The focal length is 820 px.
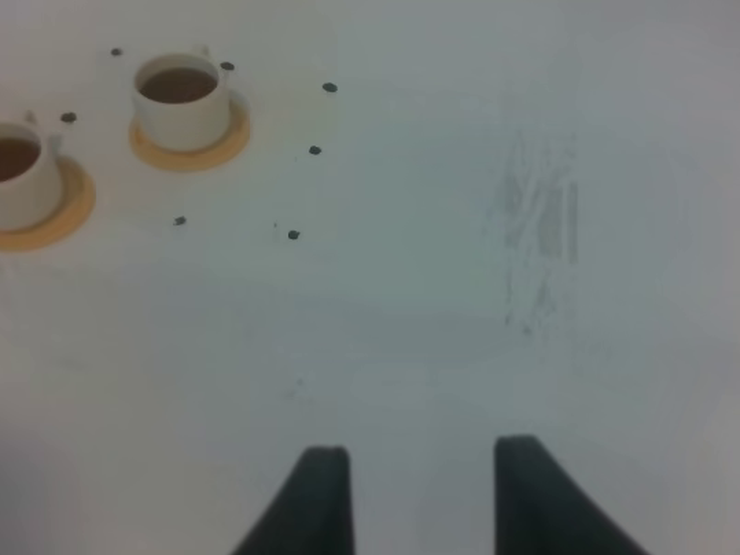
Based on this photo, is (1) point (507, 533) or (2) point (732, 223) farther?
(2) point (732, 223)

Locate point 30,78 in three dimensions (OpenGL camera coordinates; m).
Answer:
(-0.208, 0.122, -0.514)

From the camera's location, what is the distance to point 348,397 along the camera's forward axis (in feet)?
1.241

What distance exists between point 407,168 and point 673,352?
176 millimetres

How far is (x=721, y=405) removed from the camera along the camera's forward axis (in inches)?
14.99

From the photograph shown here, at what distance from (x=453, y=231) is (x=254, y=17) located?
22.8 cm

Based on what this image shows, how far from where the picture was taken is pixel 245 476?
0.353 meters

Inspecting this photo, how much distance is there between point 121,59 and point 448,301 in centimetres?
27.3

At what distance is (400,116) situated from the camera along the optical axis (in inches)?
19.81

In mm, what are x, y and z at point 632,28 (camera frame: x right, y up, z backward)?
(179, 170, -566)

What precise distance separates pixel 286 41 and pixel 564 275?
0.819ft

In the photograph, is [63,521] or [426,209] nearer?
[63,521]

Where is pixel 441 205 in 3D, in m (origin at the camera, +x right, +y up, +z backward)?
(0.040, 0.040, -0.457)

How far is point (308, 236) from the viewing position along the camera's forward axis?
1.441ft

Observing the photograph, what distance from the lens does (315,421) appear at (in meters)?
0.370

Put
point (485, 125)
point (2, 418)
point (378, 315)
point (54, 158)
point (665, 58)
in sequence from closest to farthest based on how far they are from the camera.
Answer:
point (2, 418) → point (378, 315) → point (54, 158) → point (485, 125) → point (665, 58)

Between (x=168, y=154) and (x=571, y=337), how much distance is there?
0.799 ft

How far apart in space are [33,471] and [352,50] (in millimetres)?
326

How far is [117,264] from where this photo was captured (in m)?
0.424

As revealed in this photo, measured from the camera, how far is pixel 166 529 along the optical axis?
0.338m

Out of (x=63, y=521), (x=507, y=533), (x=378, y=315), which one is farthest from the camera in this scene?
(x=378, y=315)

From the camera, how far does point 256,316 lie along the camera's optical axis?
0.406 meters

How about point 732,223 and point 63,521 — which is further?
point 732,223
